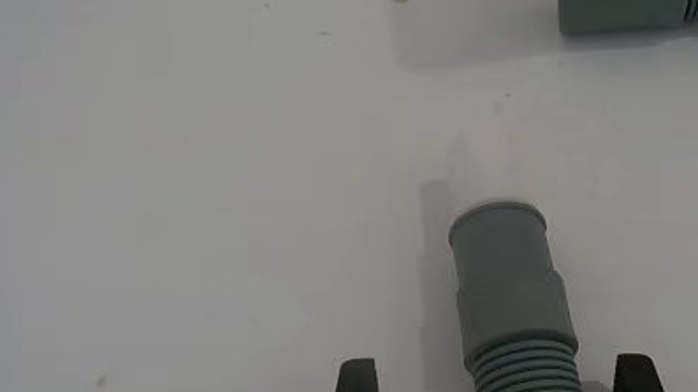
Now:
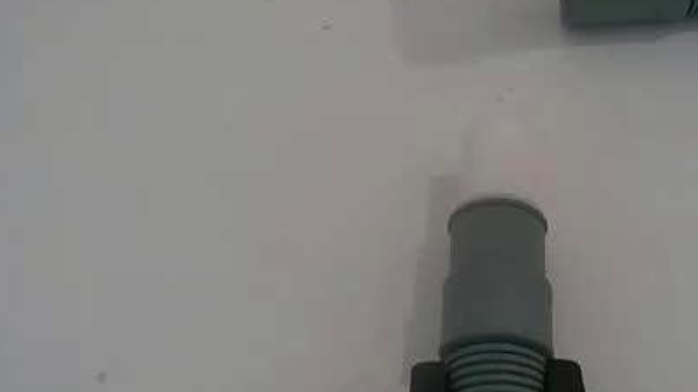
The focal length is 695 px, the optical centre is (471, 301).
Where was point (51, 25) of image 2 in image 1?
[53, 30]
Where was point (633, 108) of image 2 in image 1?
[631, 113]
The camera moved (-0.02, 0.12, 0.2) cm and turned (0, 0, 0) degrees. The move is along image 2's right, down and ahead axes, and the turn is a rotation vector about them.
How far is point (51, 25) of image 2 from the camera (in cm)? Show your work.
Same point in image 1: (53, 30)
Lens distortion: small
Without the rotation = (53, 30) rotated by (0, 0, 0) degrees = (53, 30)
Shift in y = 30 − 25 = 5 px, too small to triangulate
Estimated depth ≈ 27.5 cm
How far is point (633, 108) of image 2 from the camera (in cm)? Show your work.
Same point in image 1: (631, 113)
Lens distortion: small
Without the rotation = (631, 113) rotated by (0, 0, 0) degrees = (631, 113)
Shift in y = 113 − 108 = 5 px, too small to triangulate
Estimated depth ≈ 22.8 cm
